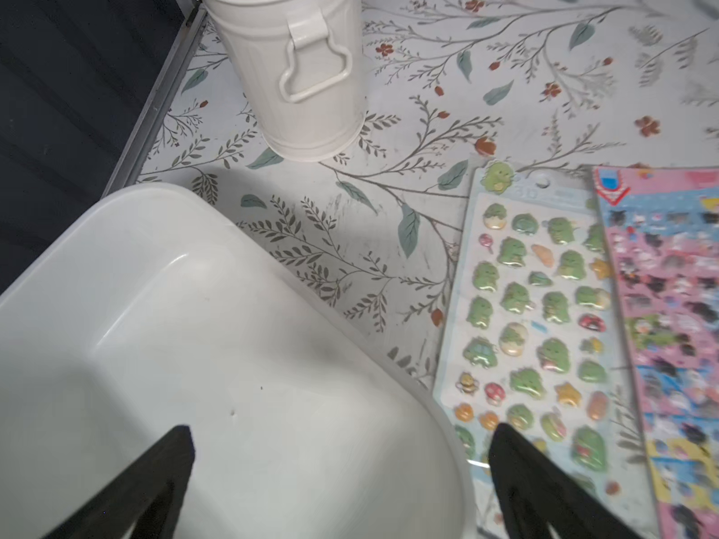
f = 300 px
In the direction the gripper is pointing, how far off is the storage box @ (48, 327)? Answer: Approximately 9.0 cm
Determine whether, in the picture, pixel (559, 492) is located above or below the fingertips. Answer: Below
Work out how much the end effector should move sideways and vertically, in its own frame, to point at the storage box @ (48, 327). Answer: Left by 18.1 cm; down by 2.7 cm
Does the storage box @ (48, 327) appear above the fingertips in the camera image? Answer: Yes
